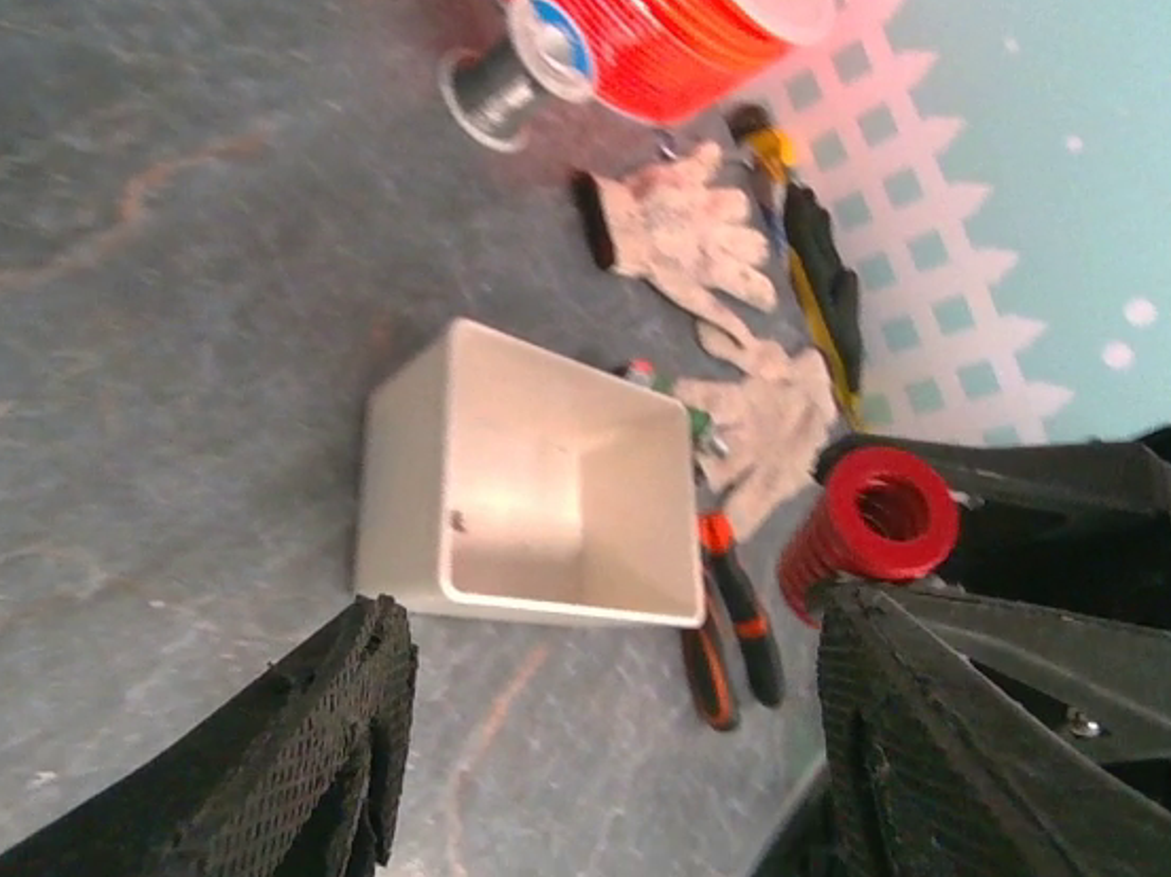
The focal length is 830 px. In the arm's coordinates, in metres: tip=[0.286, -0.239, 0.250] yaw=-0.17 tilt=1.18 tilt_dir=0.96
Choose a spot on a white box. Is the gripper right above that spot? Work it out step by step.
White box: pixel (528, 481)
Where the gripper would land: (55, 796)
Error right in the image ≈ 0.163 m
Error up in the image ≈ 0.153 m
Image right, in the arm's axes = (cos(yaw), sin(yaw)) = (cos(-0.17), sin(-0.17)) = (0.986, -0.169)
Image up, in the arm's axes = (-sin(yaw), cos(yaw)) = (0.169, 0.986)
Move = error right × image right + error up × image up = 0.163 × (0.986, -0.169) + 0.153 × (0.169, 0.986) = (0.187, 0.123) m
New position = tip + move = (0.286, -0.239) + (0.187, 0.123) = (0.473, -0.116) m
Distance to move = √(0.187² + 0.123²) = 0.224 m
Lined up (within 0.02 m)? 0.224 ≥ 0.02, so no
